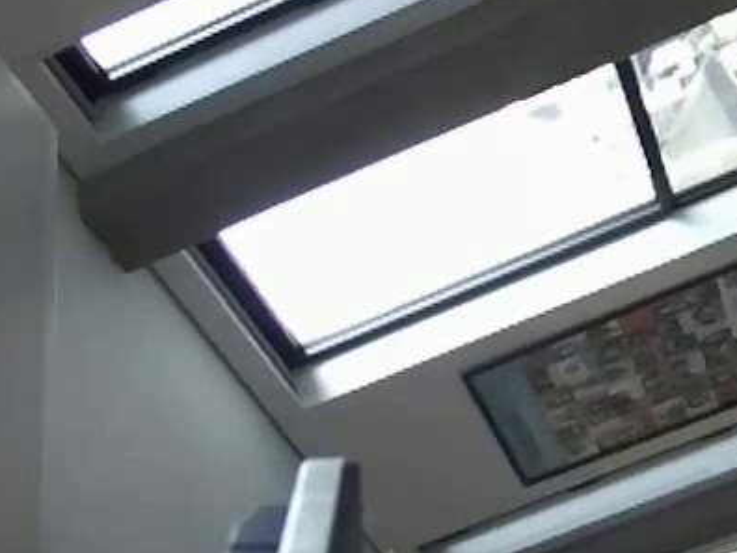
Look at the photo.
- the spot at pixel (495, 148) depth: 450.8 cm.
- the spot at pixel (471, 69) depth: 396.1 cm.
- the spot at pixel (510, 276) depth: 487.2 cm.
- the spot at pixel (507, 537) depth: 563.3 cm.
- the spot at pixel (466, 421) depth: 513.3 cm.
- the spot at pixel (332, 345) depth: 498.8 cm.
